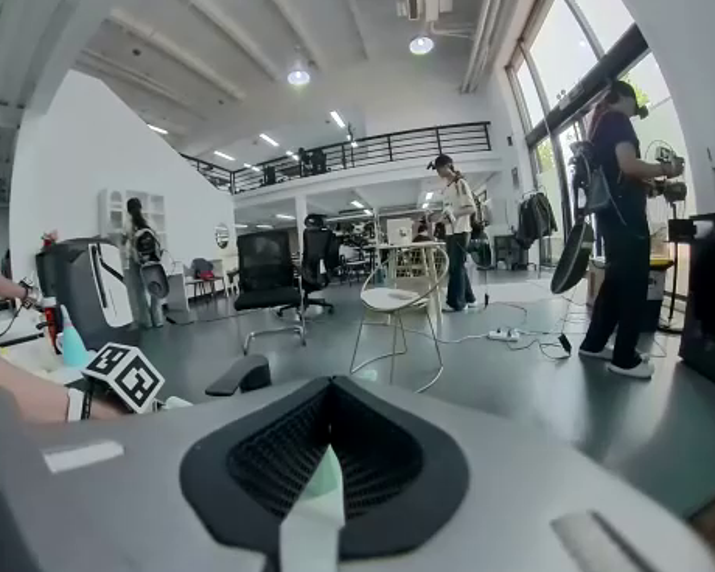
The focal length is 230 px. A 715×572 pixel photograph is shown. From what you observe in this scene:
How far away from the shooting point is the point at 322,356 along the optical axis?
161.7 centimetres

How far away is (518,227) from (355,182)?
11.950ft

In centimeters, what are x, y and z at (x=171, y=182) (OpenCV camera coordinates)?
(-297.8, -162.9, 287.8)

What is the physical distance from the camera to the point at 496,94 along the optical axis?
376.8 cm

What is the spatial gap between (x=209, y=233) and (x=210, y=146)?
167.13 inches

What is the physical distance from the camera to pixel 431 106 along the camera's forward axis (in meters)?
4.692

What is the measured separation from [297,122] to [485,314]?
21.039 feet

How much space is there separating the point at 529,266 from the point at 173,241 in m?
6.349

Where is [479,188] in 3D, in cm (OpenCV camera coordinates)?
(350.3, -266.5, 598.6)

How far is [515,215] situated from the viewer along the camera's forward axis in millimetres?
4330

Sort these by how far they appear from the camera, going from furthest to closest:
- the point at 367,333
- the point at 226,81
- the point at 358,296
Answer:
1. the point at 226,81
2. the point at 358,296
3. the point at 367,333

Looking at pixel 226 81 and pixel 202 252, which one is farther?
pixel 226 81

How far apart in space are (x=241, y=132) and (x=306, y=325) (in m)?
6.565

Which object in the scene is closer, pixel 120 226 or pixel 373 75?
pixel 120 226

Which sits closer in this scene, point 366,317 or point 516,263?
point 366,317

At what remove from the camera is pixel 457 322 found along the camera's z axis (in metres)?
2.017

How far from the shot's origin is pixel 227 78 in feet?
13.704

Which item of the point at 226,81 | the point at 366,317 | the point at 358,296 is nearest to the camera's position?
the point at 366,317

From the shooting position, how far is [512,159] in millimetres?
4007

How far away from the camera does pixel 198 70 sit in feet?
11.103

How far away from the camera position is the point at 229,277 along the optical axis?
12.685 feet

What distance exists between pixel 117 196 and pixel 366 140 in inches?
208.04

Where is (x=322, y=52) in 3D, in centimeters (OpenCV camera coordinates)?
(-71.1, -565.7, 406.9)
